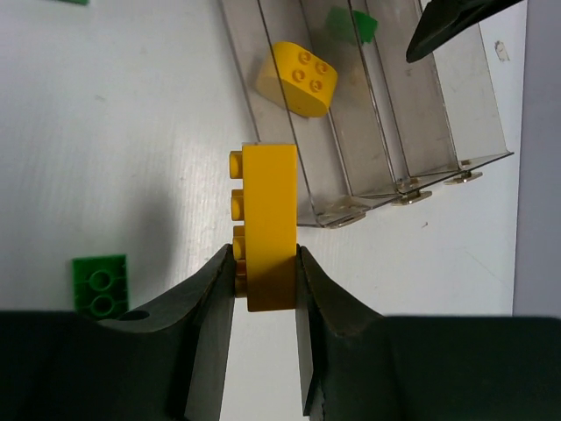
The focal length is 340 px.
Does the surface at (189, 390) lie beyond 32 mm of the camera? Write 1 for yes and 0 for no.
1

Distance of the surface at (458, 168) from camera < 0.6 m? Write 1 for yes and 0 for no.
1

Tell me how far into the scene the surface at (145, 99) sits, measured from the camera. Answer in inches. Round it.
It's roughly 10 in from the lens.

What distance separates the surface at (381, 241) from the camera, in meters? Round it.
The surface at (381, 241) sits about 0.35 m away.

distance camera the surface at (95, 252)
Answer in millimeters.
Maybe 235 mm.

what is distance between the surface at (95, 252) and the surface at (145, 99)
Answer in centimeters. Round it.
12 cm

